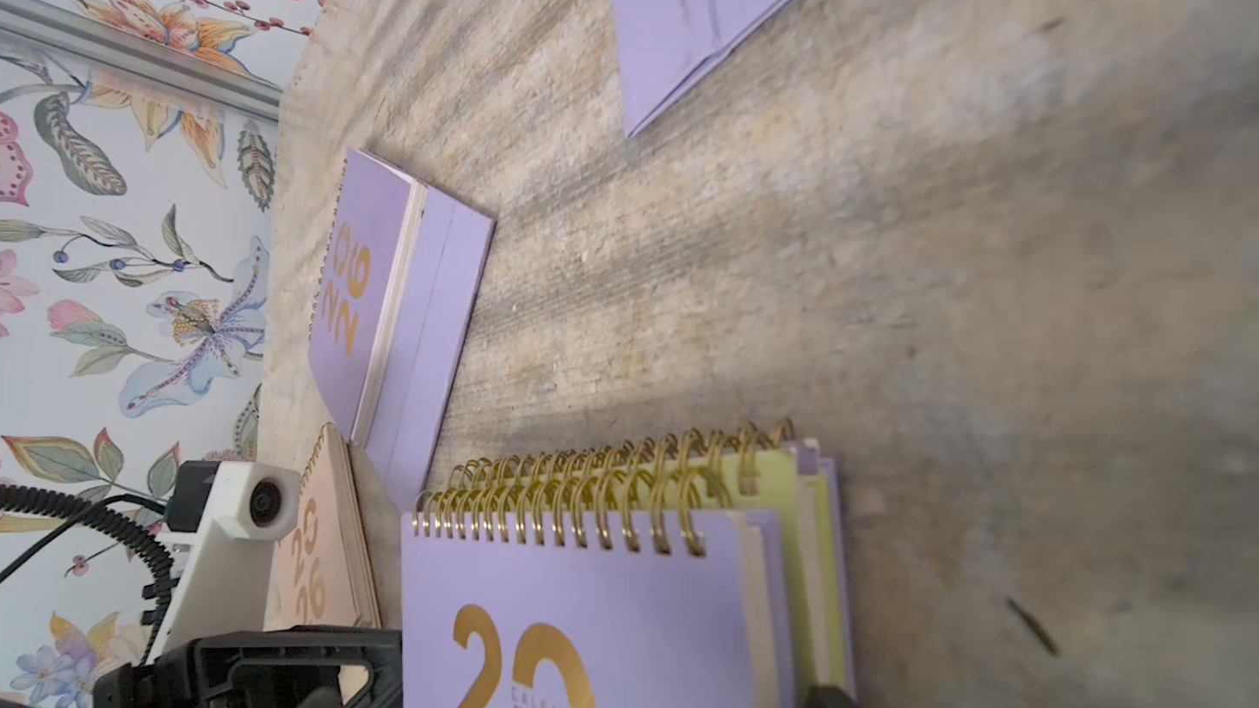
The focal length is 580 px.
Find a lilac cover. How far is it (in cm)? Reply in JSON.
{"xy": [371, 187], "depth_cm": 35.5}
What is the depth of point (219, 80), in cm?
67.7
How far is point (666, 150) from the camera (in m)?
0.176
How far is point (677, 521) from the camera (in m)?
0.106
